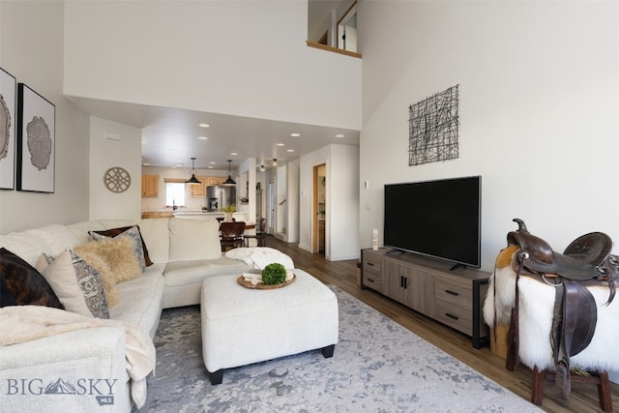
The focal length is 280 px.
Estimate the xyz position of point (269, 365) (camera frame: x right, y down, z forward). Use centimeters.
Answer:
(-29, 116, 205)

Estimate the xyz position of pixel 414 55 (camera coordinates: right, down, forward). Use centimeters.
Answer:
(133, -191, 356)

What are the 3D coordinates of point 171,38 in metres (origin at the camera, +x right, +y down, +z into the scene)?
(-1.72, -2.10, 3.51)

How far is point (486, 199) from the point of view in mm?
2727

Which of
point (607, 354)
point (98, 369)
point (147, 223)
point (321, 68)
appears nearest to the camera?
point (98, 369)

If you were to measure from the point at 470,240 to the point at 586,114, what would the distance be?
122cm

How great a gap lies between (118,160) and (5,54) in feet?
7.48

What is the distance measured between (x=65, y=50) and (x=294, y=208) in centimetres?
556

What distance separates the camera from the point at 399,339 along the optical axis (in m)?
2.42

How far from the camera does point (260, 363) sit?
82.3 inches

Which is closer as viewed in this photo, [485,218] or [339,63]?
[485,218]

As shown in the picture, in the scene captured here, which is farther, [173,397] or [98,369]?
[173,397]

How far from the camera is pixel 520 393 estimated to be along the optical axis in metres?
1.75

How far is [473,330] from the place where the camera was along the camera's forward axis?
2.31m

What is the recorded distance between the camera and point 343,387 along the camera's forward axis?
1802 millimetres

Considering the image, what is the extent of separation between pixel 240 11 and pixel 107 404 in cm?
441

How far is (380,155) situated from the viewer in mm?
4199

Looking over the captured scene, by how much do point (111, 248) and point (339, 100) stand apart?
12.1 ft

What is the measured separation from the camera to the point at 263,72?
157 inches

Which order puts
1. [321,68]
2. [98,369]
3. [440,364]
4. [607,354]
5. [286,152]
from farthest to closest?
[286,152], [321,68], [440,364], [607,354], [98,369]

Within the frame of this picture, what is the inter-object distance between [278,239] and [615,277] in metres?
7.65

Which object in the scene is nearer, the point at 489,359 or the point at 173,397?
the point at 173,397

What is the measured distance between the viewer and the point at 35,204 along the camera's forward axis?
8.44ft
